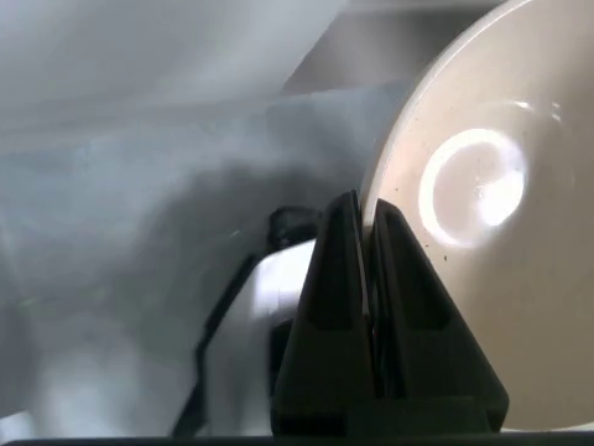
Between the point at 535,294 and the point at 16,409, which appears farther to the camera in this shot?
the point at 16,409

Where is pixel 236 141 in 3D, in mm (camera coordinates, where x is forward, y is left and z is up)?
(729, 106, 143)

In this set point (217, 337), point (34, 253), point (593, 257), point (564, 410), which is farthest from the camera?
point (34, 253)

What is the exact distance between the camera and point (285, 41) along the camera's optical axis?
0.325 m

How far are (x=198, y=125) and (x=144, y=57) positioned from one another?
1.407 ft

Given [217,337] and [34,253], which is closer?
[217,337]

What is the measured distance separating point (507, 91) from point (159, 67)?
262 millimetres

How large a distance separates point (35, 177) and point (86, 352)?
11.26 inches

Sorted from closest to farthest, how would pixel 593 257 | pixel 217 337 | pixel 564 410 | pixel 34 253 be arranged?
pixel 564 410, pixel 593 257, pixel 217 337, pixel 34 253

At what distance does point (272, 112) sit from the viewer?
746 mm

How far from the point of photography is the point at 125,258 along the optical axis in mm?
688

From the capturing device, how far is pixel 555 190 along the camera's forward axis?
157mm

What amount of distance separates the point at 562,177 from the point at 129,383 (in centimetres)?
72.8

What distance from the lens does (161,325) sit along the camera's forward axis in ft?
2.325

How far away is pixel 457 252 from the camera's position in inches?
6.18

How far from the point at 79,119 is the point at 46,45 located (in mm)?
173

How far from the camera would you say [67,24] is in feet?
0.720

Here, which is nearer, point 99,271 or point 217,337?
point 217,337

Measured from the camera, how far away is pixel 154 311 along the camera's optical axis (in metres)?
0.704

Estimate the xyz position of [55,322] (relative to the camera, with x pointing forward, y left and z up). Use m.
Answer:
(0.665, 0.382, -0.158)

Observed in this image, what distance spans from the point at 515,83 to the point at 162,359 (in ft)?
2.343

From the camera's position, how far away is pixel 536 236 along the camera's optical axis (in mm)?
161

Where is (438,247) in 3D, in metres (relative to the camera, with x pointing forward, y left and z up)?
(0.155, -0.056, -0.010)
